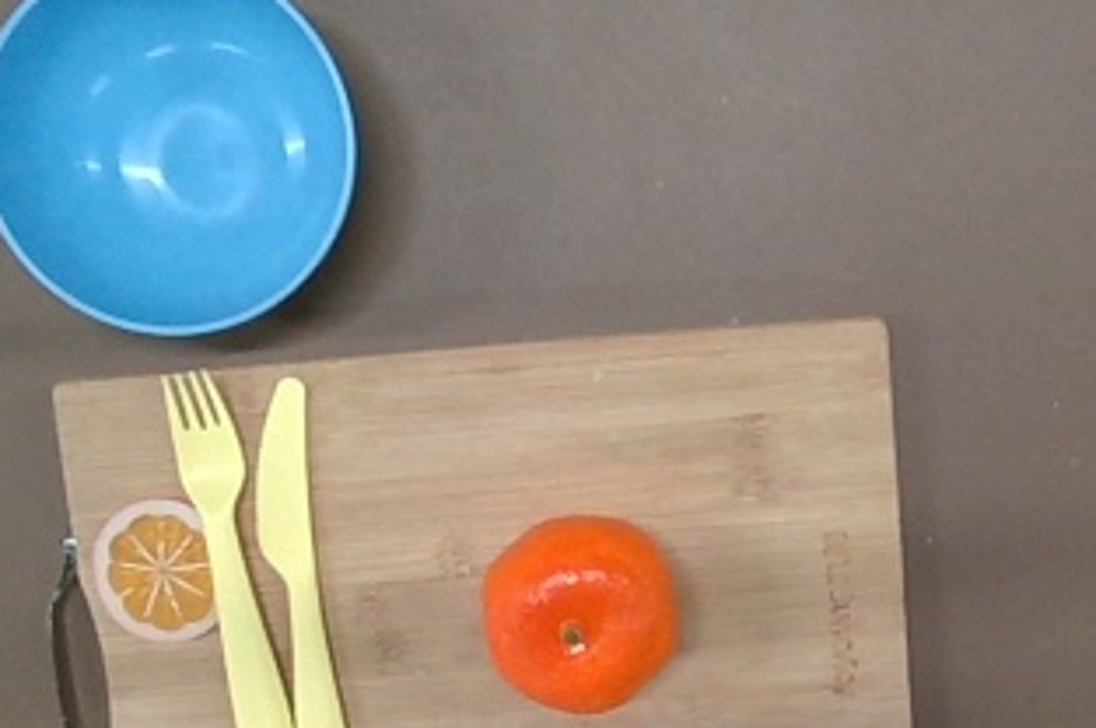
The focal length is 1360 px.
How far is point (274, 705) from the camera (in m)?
0.545
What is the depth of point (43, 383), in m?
0.542
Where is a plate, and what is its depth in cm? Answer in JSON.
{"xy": [162, 120], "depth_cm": 51.6}
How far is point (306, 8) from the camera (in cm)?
52.6
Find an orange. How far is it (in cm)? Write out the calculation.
Position in the image: (583, 603)
Endpoints: (581, 516), (581, 712)
Apparent size = 712 − 516 = 196 px
Actual size ≈ 7.3 cm
Depth = focal length × actual size ÷ apparent size = 1360 × 7.3 ÷ 196 = 50.7 cm
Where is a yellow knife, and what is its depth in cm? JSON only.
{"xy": [285, 505], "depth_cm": 53.6}
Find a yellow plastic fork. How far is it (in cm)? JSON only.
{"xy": [208, 453], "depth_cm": 53.1}
